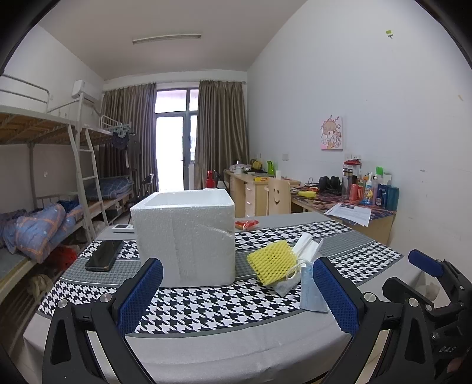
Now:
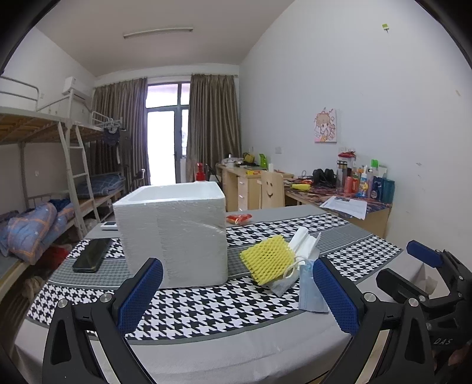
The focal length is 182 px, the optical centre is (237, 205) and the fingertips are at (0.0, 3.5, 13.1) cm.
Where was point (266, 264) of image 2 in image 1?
[271, 266]
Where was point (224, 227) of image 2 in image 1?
[233, 232]
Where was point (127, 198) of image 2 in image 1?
[143, 203]
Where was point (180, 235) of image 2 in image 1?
[192, 237]
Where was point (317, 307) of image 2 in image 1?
[317, 307]
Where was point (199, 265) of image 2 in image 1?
[209, 266]
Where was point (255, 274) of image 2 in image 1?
[261, 275]
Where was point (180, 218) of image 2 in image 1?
[193, 222]
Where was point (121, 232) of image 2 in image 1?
[137, 234]
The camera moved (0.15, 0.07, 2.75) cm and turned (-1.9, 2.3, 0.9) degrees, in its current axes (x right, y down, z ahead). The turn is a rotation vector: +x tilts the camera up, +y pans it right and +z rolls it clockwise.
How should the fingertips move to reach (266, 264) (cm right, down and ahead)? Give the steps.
Same point in image 1: (271, 266)
Lens distortion: small
Corrected for the turn = (271, 266) rotated by (1.9, -2.3, -0.9) degrees = (264, 259)
Parallax in y = 259 - 264 = -5 px, too small to triangulate
Depth by eye ≈ 29.2 cm
Right of the camera ≈ 4.9 cm
Down from the camera ≈ 9.9 cm
Offset = (right, down, depth) - fingertips = (4.9, 9.9, 29.2) - (0.0, 3.5, 13.1) = (4.9, 6.4, 16.1) cm
Would closing now pinch that exact spot? no
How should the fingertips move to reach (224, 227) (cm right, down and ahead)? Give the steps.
Same point in image 1: (233, 232)
Lens distortion: small
Corrected for the turn = (233, 232) rotated by (1.9, -2.3, -0.9) degrees = (226, 226)
Parallax in x = 226 - 224 = 2 px, too small to triangulate
Depth by eye ≈ 28.0 cm
Right of the camera = (x - centre x) * depth / focal length = (224 - 237) * 28.0 / 182 = -2.0 cm
Down from the camera = (y - centre y) * depth / focal length = (227 - 205) * 28.0 / 182 = 3.4 cm
Offset = (right, down, depth) - fingertips = (-2.0, 3.4, 28.0) - (0.0, 3.5, 13.1) = (-2.0, -0.1, 14.9) cm
Would closing now pinch that exact spot? no
